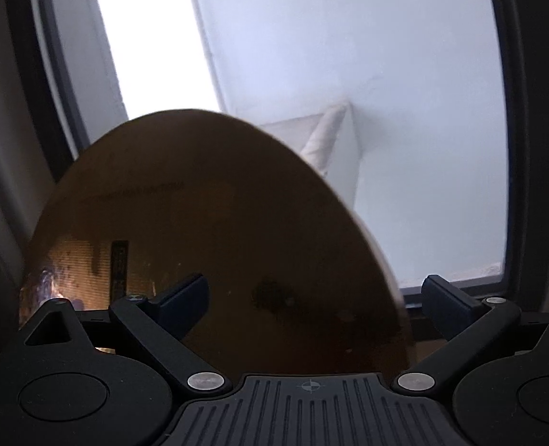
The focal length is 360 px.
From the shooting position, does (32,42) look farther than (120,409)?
Yes

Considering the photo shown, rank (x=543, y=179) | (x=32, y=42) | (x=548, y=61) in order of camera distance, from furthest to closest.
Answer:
(x=32, y=42), (x=543, y=179), (x=548, y=61)

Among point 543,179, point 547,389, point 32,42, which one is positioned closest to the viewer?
point 547,389

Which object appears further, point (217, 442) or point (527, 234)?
point (527, 234)

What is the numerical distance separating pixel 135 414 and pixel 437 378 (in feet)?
0.18

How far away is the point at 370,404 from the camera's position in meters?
0.05

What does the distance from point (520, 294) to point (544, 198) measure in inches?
3.79

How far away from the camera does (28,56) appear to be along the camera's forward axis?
0.875 ft

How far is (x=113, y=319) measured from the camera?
3.43 inches

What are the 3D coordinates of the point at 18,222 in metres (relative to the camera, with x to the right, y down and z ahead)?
(-0.255, 0.003, 0.287)

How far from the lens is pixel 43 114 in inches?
11.62

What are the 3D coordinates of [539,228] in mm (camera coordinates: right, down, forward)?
(209, 7, 227)

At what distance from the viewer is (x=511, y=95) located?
0.20 m

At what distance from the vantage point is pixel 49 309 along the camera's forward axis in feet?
0.27

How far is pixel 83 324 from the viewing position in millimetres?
84

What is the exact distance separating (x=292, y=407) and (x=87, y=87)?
14.75 inches

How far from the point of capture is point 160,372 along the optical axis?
6.9cm

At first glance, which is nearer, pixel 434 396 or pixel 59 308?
pixel 434 396

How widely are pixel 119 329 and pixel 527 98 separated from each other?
0.863 ft

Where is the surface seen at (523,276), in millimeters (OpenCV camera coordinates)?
(214, 50, 252)

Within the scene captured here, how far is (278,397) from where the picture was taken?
57mm

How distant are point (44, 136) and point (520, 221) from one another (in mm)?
450

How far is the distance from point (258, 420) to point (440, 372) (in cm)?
3.6
